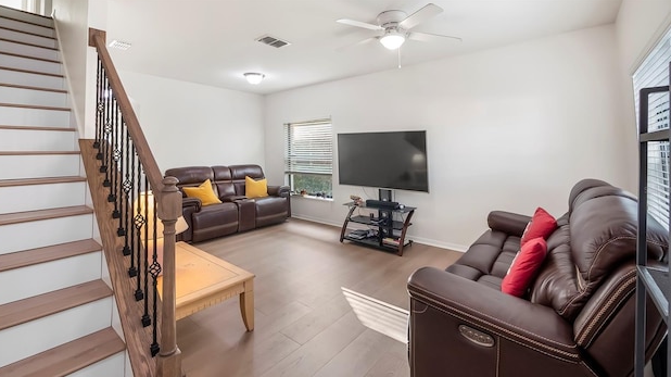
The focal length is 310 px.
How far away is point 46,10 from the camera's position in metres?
3.85

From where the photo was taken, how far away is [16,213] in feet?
6.01

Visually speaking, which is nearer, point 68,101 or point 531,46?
point 68,101

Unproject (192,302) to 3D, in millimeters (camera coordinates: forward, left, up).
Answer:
(1937, 903, -720)

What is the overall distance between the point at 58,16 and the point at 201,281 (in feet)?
10.8

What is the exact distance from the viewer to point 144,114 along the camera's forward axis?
507 cm

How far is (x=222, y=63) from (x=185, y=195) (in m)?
2.14

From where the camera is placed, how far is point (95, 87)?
2376 mm

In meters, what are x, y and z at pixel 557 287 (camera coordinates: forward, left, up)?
(1.34, -0.96, -0.43)

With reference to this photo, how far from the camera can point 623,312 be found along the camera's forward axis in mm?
1038

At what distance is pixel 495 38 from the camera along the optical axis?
347 centimetres

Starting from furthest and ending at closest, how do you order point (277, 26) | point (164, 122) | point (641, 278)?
point (164, 122), point (277, 26), point (641, 278)

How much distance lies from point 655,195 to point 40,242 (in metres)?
3.70

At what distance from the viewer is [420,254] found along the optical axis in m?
4.05

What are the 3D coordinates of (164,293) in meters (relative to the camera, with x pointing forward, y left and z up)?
(1.28, 0.72, -0.44)

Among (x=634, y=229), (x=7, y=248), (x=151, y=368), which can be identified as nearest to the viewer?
(x=634, y=229)

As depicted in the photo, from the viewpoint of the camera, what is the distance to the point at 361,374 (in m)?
1.86

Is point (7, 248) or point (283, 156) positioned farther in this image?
point (283, 156)

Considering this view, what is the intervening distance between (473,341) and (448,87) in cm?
357

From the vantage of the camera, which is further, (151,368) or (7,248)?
(7,248)

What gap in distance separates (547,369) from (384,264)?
2.56m

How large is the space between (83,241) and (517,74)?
440cm

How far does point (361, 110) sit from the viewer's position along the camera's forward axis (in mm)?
5127
